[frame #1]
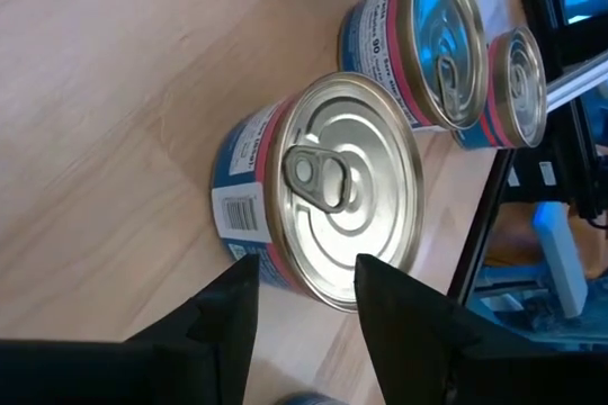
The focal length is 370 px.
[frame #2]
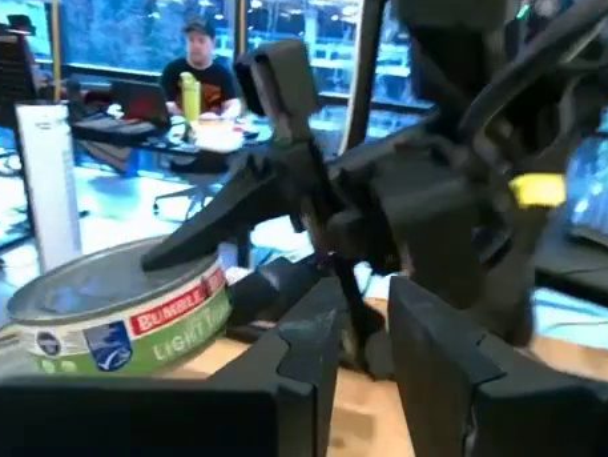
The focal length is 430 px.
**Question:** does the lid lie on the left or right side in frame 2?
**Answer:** left

